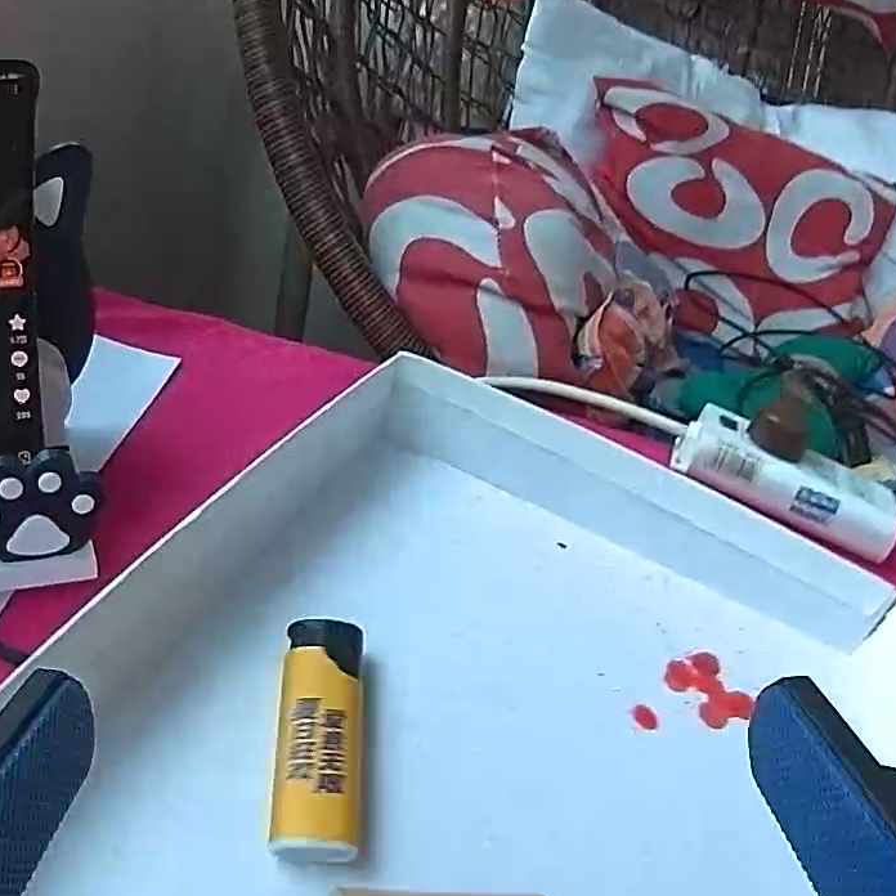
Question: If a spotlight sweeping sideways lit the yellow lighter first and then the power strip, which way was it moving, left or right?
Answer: Right.

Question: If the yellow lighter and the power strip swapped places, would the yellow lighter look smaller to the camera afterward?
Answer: Yes.

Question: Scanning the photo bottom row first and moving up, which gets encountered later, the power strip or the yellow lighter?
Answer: The power strip.

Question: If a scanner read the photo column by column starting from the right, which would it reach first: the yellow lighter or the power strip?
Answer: The power strip.

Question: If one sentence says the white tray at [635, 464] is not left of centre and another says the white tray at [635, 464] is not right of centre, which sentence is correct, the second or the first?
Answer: The first.

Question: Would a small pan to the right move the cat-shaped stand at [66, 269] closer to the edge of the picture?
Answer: Yes.

